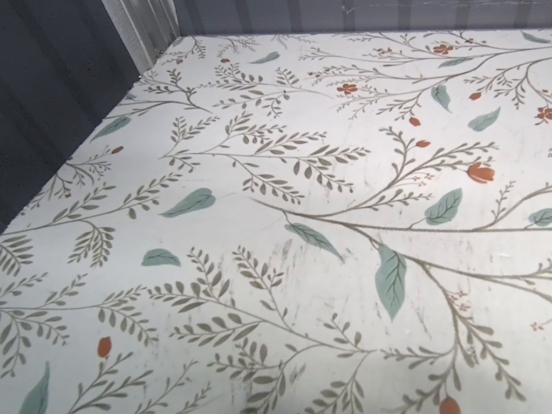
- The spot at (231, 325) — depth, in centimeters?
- 17 centimeters, roughly.
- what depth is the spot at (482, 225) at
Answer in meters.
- Depth: 0.17 meters.
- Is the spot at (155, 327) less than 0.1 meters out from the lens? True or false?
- false
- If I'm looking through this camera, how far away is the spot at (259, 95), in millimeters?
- Approximately 300 millimeters.
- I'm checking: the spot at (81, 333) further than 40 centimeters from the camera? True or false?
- false
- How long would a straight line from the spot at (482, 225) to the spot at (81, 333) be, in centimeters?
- roughly 20 centimeters
